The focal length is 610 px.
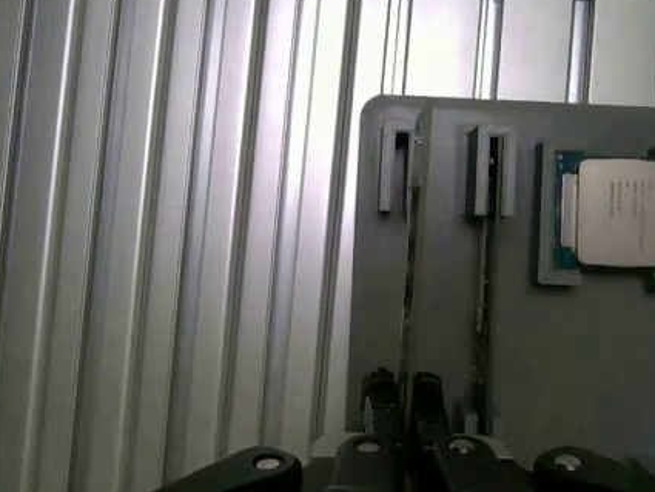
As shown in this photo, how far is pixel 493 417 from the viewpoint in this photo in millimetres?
244

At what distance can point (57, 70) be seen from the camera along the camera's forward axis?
26.6 centimetres

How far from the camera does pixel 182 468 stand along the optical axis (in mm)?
263

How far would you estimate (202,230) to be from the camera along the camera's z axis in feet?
0.87

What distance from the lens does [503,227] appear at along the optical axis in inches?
9.69

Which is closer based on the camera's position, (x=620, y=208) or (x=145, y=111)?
(x=620, y=208)

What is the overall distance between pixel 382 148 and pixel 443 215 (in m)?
0.04

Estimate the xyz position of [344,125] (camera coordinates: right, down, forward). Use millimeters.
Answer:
(7, -52, 260)

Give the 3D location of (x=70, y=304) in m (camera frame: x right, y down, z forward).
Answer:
(-0.110, 0.025, 0.265)

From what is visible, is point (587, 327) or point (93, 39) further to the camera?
point (93, 39)

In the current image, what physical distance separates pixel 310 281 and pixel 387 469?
0.16 meters

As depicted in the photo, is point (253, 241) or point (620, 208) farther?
point (253, 241)

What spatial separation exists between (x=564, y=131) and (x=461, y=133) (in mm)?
43

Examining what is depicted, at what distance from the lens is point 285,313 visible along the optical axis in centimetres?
26.2

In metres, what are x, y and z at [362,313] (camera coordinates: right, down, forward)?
(0.015, 0.028, 0.251)

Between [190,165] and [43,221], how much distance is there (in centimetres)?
6.8

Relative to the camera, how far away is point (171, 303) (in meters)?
0.26

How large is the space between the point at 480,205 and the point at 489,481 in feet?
0.47

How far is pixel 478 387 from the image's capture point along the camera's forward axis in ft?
0.80

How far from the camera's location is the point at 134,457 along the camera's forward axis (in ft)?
0.86

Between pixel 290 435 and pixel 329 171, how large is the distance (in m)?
0.11
